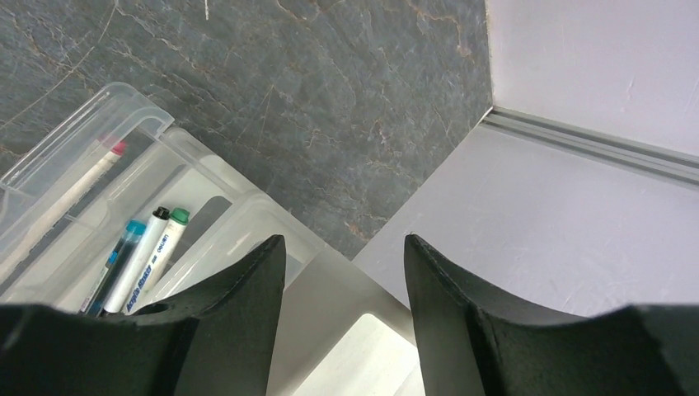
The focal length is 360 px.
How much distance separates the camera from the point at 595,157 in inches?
20.28

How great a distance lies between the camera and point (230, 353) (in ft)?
0.260

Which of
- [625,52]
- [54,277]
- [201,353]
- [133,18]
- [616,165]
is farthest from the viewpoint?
[616,165]

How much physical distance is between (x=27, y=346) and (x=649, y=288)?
523 millimetres

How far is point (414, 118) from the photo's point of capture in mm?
466

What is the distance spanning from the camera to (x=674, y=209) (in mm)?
435

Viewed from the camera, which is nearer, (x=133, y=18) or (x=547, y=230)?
(x=133, y=18)

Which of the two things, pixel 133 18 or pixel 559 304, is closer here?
pixel 133 18

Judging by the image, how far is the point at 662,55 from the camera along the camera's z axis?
0.395 metres

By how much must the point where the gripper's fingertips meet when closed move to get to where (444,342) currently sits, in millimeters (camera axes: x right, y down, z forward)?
(25, 18, -62)

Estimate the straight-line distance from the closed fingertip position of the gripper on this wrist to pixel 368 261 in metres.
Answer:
0.413

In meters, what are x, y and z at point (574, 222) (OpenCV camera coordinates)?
(0.302, 0.031, 0.471)

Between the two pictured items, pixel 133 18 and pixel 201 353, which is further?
pixel 133 18

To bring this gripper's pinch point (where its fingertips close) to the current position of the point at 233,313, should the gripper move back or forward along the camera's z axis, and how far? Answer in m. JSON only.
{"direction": "back", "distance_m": 0.068}

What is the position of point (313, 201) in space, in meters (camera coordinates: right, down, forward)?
(-0.039, 0.003, 0.410)

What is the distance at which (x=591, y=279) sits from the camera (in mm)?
423

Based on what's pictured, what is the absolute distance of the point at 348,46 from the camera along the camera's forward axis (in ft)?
1.163

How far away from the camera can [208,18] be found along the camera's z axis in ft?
0.864

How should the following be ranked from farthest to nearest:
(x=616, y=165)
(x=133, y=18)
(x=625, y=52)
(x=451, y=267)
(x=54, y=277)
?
(x=616, y=165) → (x=625, y=52) → (x=54, y=277) → (x=133, y=18) → (x=451, y=267)

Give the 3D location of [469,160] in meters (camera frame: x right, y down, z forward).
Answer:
(0.206, -0.066, 0.603)

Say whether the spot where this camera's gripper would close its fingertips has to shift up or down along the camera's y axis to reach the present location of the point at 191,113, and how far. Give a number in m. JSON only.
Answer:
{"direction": "up", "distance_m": 0.085}

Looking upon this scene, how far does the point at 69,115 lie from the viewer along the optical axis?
0.766ft

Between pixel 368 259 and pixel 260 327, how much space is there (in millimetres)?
456

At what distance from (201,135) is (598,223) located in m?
0.483

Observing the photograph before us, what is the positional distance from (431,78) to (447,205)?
20.3 centimetres

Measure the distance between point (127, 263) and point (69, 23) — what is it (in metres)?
0.151

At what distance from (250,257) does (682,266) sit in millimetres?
499
